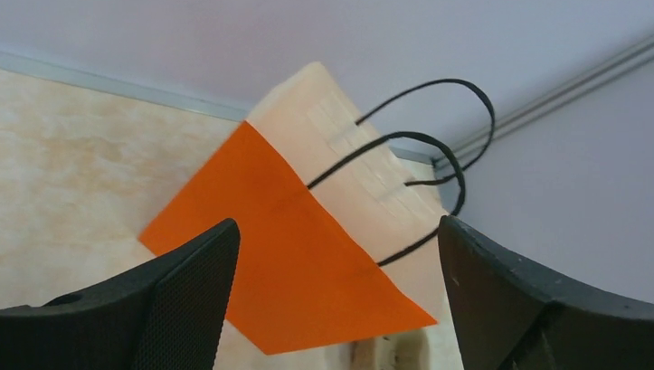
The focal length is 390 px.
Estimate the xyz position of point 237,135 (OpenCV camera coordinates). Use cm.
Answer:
(-6.2, -3.5, 27.4)

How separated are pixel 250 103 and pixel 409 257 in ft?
1.235

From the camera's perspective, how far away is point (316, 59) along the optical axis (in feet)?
1.811

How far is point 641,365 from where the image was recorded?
5.2 cm

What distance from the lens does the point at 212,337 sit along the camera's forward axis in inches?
4.65

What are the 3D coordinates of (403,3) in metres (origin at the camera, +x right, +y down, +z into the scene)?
(0.097, -0.229, 0.481)

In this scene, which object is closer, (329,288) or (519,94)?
(329,288)

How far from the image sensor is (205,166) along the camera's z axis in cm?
31.2

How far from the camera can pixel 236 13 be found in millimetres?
454

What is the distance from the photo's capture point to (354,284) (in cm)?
31.1

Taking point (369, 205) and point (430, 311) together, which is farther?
point (369, 205)

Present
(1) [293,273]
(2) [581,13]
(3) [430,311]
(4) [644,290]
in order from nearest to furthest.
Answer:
1. (3) [430,311]
2. (1) [293,273]
3. (2) [581,13]
4. (4) [644,290]

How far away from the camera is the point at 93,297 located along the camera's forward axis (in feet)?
0.251

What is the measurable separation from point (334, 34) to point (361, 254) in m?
0.341

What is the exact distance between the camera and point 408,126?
2.538 feet

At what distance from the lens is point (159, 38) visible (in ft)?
1.538

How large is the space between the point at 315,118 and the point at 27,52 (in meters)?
0.362

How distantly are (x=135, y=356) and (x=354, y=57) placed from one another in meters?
0.538

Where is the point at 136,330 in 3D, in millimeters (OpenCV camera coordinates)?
(-36, 27, 75)

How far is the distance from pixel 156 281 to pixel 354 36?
1.624ft

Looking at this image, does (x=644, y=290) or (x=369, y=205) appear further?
(x=644, y=290)

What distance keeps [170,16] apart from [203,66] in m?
0.090

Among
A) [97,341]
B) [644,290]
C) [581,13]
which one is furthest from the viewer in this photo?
[644,290]
